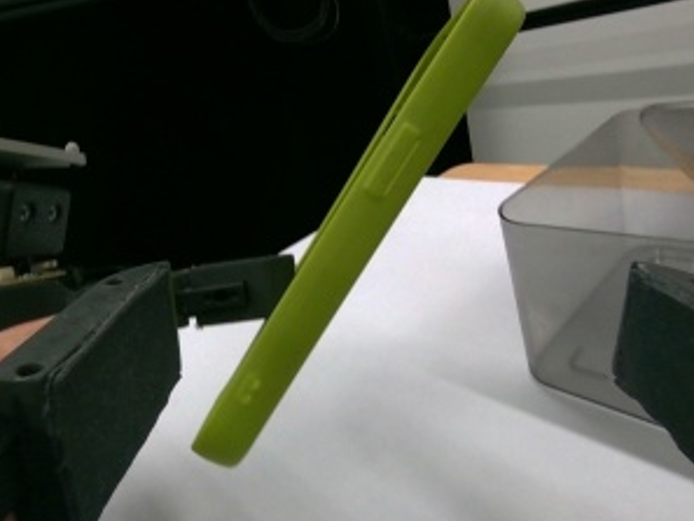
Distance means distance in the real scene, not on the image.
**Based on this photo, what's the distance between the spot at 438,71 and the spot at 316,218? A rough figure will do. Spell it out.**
One hundred forty-three centimetres

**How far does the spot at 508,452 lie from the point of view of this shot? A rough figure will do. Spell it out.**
Twenty-four centimetres

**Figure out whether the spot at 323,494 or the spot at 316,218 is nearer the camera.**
The spot at 323,494

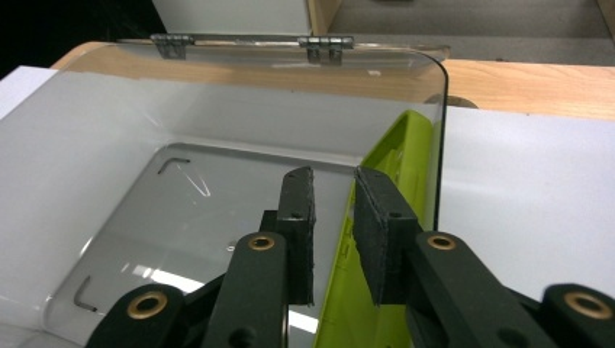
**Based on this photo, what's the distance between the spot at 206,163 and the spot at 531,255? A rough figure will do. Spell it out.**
Twenty-four centimetres

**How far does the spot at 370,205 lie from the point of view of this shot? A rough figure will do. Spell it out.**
Nine centimetres

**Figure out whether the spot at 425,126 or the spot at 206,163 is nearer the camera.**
The spot at 425,126

